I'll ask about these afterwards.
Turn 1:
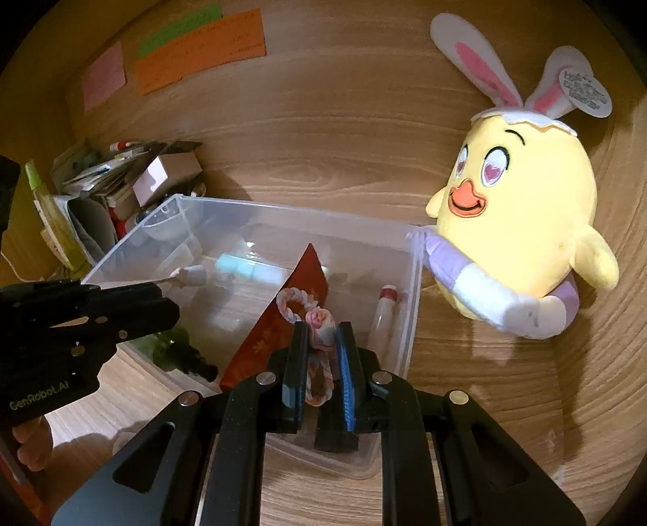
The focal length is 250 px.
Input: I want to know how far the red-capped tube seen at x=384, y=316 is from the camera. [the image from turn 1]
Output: ~18.9 cm
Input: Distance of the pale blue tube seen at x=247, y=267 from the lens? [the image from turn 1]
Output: ~23.6 cm
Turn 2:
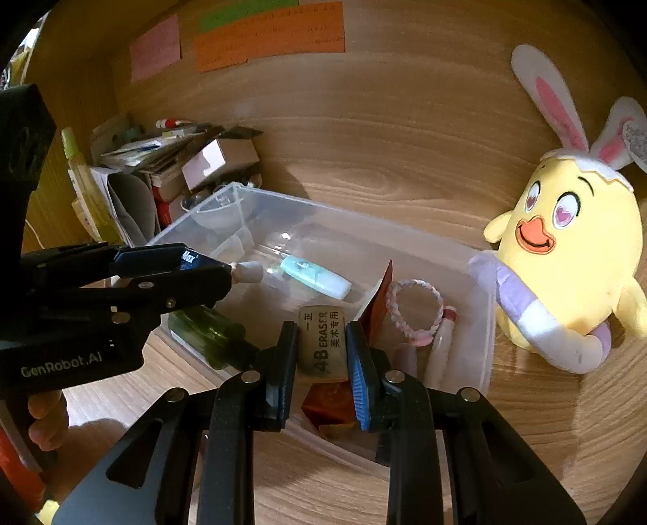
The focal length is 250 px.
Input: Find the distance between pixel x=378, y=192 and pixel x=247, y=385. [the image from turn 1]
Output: ~26.0 cm
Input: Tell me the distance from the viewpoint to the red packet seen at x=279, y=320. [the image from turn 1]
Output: ~14.6 cm
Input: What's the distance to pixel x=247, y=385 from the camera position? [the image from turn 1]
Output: ~7.4 cm
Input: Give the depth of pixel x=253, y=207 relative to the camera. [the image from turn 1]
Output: ~21.1 cm
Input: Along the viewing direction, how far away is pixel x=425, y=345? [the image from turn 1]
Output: ~18.4 cm
